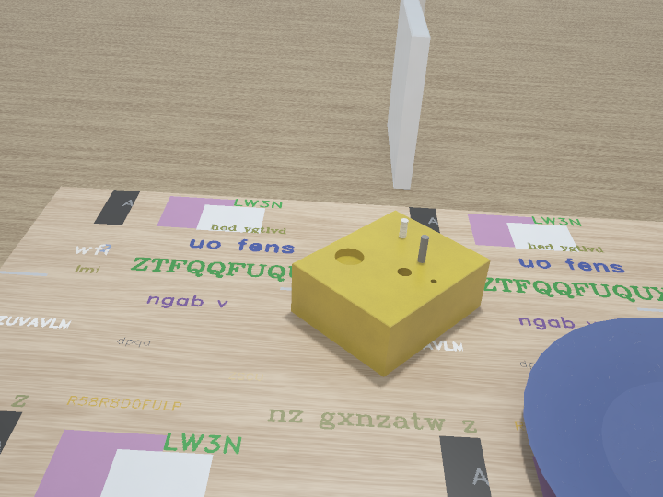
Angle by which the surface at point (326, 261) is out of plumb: 90 deg
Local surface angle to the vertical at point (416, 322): 0 deg
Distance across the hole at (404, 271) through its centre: 1.0 cm
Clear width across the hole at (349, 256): 2.1 cm
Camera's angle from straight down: 56 deg
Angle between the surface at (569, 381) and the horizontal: 15 deg
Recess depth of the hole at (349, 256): 0.6 cm
